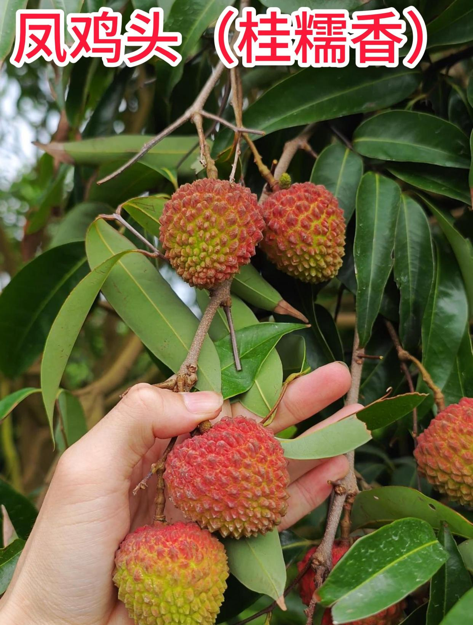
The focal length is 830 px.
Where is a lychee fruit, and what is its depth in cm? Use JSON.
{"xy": [230, 479], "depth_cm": 23.4}
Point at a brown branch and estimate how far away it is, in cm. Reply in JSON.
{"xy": [420, 367], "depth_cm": 29.0}
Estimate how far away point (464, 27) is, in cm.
30.2
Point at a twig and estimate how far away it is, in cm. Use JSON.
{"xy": [174, 123], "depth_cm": 27.5}
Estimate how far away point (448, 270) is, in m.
0.308
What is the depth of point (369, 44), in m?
0.311
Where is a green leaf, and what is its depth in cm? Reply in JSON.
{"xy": [325, 97], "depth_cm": 31.1}
